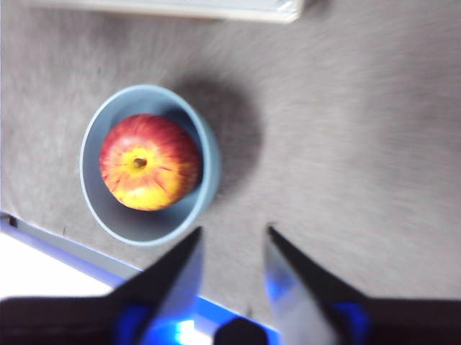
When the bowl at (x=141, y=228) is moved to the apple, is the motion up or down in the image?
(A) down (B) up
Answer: (B) up
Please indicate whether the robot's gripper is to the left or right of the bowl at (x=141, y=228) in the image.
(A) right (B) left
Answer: (A) right
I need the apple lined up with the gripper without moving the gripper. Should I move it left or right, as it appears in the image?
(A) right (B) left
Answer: (A) right
